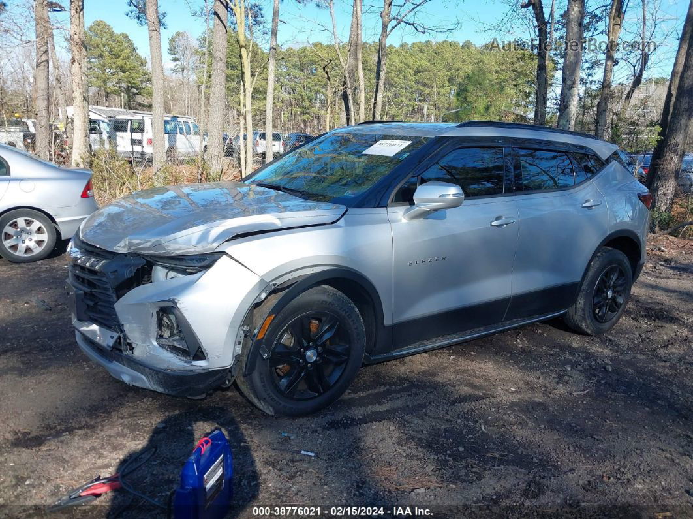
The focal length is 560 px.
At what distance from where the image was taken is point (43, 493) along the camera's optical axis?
2.67 m

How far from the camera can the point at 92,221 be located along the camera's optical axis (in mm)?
3662

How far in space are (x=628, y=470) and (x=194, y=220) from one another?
2.83 m

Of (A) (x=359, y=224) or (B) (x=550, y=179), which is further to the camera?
(B) (x=550, y=179)

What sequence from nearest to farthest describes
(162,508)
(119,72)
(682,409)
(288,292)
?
1. (162,508)
2. (288,292)
3. (682,409)
4. (119,72)

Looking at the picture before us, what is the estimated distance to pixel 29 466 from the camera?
113 inches

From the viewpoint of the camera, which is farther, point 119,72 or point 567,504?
point 119,72

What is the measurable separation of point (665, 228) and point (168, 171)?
30.4ft

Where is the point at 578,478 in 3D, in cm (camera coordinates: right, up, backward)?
(125, -118, -304)

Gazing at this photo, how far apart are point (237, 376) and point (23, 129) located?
2357 cm

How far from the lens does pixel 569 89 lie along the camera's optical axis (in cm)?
992

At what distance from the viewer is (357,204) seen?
3.67 meters

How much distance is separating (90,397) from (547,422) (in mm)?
2947

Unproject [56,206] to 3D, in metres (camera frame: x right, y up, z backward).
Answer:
(-3.71, 0.68, -7.21)

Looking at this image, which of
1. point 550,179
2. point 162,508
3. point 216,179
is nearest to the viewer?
point 162,508

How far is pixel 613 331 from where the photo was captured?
552 cm

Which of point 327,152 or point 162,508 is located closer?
point 162,508

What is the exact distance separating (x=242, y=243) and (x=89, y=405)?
1493 mm

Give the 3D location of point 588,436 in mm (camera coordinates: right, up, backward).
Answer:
(1506, -1098, -3504)

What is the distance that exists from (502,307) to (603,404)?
972 mm

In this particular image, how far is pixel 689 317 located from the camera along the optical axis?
6.01m

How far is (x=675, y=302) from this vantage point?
21.6 feet

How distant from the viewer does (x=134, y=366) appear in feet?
10.2
